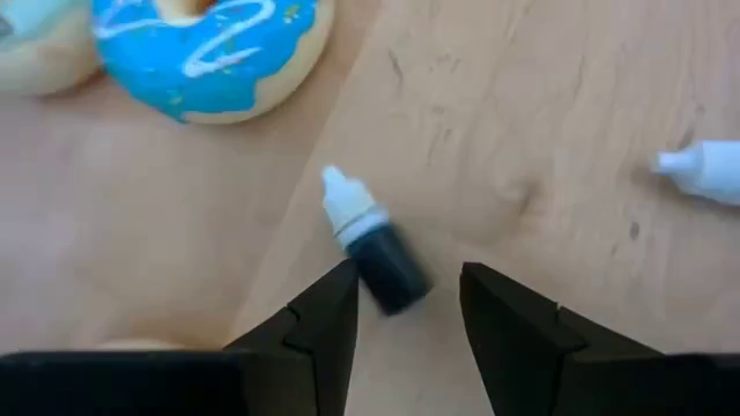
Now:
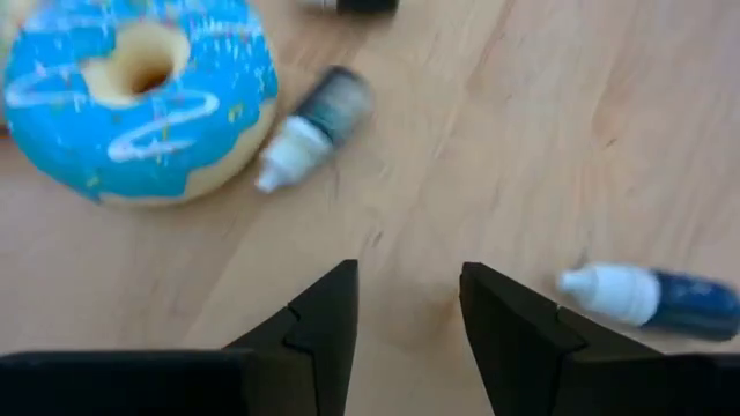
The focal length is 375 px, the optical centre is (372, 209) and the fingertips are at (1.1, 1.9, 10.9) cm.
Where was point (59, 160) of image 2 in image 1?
[146, 83]
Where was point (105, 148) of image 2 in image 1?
[181, 66]
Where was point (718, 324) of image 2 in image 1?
out of view
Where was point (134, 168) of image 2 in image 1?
[208, 83]
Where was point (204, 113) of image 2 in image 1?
[262, 19]
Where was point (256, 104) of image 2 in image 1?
[310, 4]
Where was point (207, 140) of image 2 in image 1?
[269, 46]
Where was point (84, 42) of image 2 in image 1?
out of view
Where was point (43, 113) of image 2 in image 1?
[126, 41]
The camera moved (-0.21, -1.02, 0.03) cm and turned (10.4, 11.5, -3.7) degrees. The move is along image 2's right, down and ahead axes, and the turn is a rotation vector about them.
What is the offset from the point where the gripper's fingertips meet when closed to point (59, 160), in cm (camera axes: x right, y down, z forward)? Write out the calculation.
In image 1: (146, 83)
Lens distortion: small
With the camera's turn undone = (146, 83) rotated by (-10.4, -11.5, 3.7) degrees = (51, 124)
Disparity in y = 124 - 160 = -36 px
Pixels from centre = 124 - 209 = -85 px
Depth = (focal length * move down - pixels from centre * move ahead) / disparity = (375 * (-1.02) - (-85) * 0.03) / (-36) = (-382.5 - (-2.55)) / (-36) = -379.95 / (-36) = 10.6 cm
Right of the camera = (x - centre x) * depth / focal length = (59 - 372) * 10.6 / 375 = -8.8 cm
Down from the camera = (y - centre y) * depth / focal length = (160 - 209) * 10.6 / 375 = -1.4 cm
Offset = (right, down, depth) - fingertips = (-8.8, -1.4, 10.6) - (1.1, 1.9, 10.9) = (-9.9, -3.3, -0.3) cm
Would closing now pinch that exact spot? no
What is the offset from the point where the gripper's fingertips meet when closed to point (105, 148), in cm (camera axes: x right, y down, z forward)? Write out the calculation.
In image 1: (181, 66)
Lens distortion: small
With the camera's turn undone = (181, 66) rotated by (-10.4, -11.5, 3.7) degrees = (98, 112)
Disparity in y = 112 - 148 = -36 px
Pixels from centre = 112 - 209 = -97 px
Depth = (focal length * move down - pixels from centre * move ahead) / disparity = (375 * (-1.02) - (-97) * 0.03) / (-36) = (-382.5 - (-2.91)) / (-36) = -379.59 / (-36) = 10.5 cm
Right of the camera = (x - centre x) * depth / focal length = (105 - 372) * 10.5 / 375 = -7.5 cm
Down from the camera = (y - centre y) * depth / focal length = (148 - 209) * 10.5 / 375 = -1.7 cm
Offset = (right, down, depth) - fingertips = (-7.5, -1.7, 10.5) - (1.1, 1.9, 10.9) = (-8.6, -3.6, -0.4) cm
Would closing now pinch that exact spot? no
